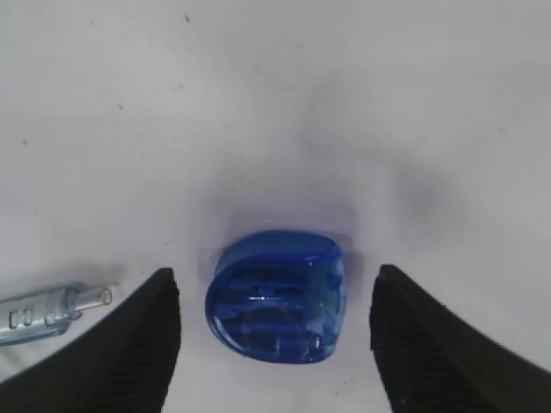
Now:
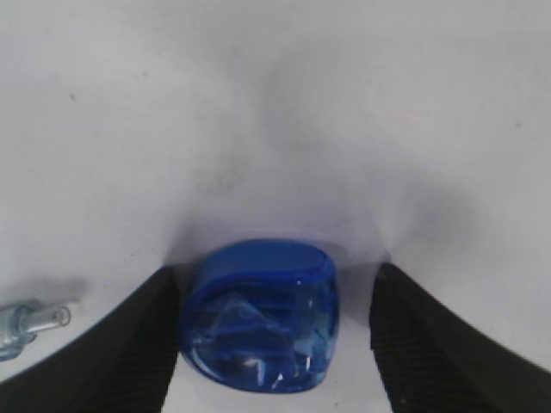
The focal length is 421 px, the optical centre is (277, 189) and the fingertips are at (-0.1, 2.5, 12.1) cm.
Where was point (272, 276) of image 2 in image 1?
[287, 256]
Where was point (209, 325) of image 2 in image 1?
[233, 301]
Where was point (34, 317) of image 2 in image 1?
[80, 297]
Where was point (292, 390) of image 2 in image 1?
[305, 361]
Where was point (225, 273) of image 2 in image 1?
[247, 253]
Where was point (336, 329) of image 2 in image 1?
[342, 308]
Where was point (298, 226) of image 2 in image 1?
[310, 219]
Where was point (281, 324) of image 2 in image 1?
[294, 302]
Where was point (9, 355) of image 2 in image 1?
[56, 332]
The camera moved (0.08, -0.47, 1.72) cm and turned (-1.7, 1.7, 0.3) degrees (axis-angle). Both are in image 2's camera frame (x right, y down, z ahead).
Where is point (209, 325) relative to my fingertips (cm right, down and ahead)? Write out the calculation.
In image 1: (233, 301)
Lens distortion: small
With the camera's turn undone = (233, 301) rotated by (1.7, -1.7, -0.3) degrees = (221, 288)
Parallax in y = 288 - 325 = -37 px
Pixels from centre = 288 - 189 = 99 px
Depth = (focal length × move down - pixels from centre × move ahead) / parallax = (421 × (-0.47) - 99 × 1.72) / (-37) = (-197.87 - 170.28) / (-37) = -368.15 / (-37) = 9.9 cm
Right of the camera = (x - centre x) × depth / focal length = (209 - 277) × 9.9 / 421 = -1.6 cm
Down from the camera = (y - centre y) × depth / focal length = (325 - 189) × 9.9 / 421 = 3.2 cm
Offset = (right, down, depth) - fingertips = (-1.6, 3.2, 9.9) - (-0.1, 2.5, 12.1) = (-1.5, 0.7, -2.2) cm
Would the fingertips close on that exact spot? yes
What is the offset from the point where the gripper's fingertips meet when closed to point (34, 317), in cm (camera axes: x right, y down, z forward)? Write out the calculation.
In image 1: (80, 297)
Lens distortion: small
With the camera's turn undone = (80, 297) rotated by (1.7, -1.7, -0.3) degrees = (67, 286)
Parallax in x = 67 - 34 = 33 px
Pixels from centre = 67 - 277 = -210 px
Depth = (focal length × move right - pixels from centre × move ahead) / parallax = (421 × 0.08 - (-210) × 1.72) / 33 = (33.68 - (-361.2)) / 33 = 394.88 / 33 = 12.0 cm
Right of the camera = (x - centre x) × depth / focal length = (34 - 277) × 12.0 / 421 = -6.9 cm
Down from the camera = (y - centre y) × depth / focal length = (317 - 189) × 12.0 / 421 = 3.6 cm
Offset = (right, down, depth) - fingertips = (-6.9, 3.6, 12.0) - (-0.1, 2.5, 12.1) = (-6.8, 1.1, -0.1) cm
Would the fingertips close on that exact spot? no
